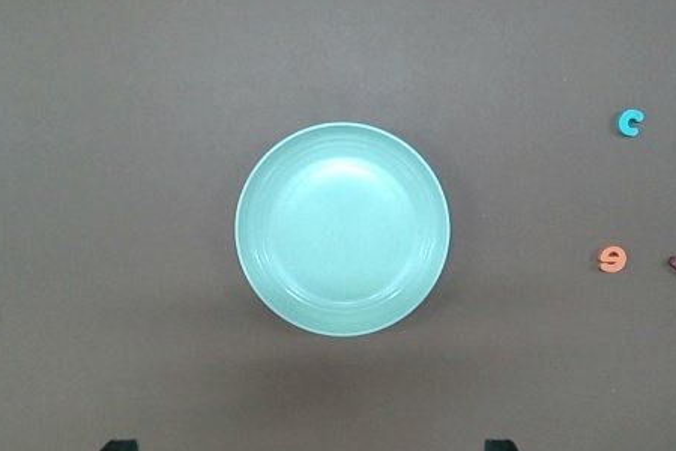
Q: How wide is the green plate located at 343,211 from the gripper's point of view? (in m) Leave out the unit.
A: 0.196
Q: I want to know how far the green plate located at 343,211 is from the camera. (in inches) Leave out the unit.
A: 21.7
